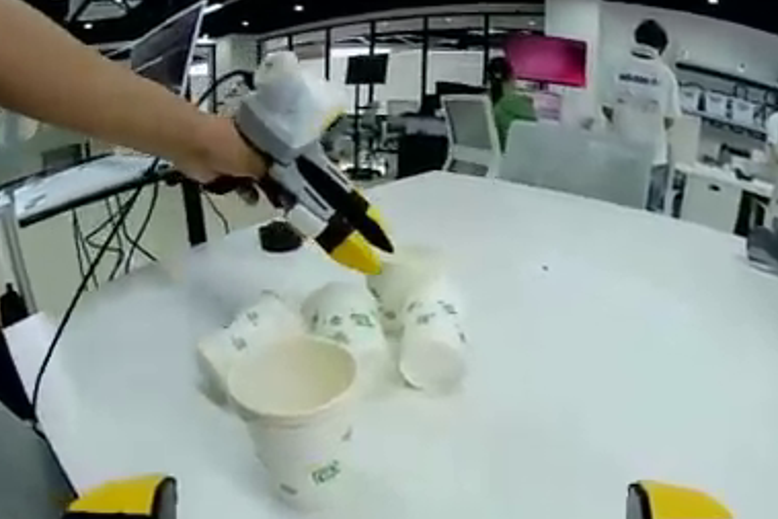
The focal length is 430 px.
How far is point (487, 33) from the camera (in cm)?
458.4
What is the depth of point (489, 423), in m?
0.32
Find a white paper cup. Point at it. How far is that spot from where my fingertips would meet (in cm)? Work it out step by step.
Where the fingertips would meet: at (433, 452), depth ≈ 12.8 cm
White paper cup: at (434, 345), depth ≈ 34.0 cm
Ahead = object depth - fingertip depth = 34.0 - 12.8 = 21.2 cm
Right of the fingertips ≈ 1.8 cm
Down from the fingertips ≈ 0.0 cm
Total distance = sqrt(ahead^2 + right^2 + down^2) = sqrt(21.2^2 + 1.8^2 + 0.0^2) = 21.3 cm
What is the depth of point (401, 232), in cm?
75.4
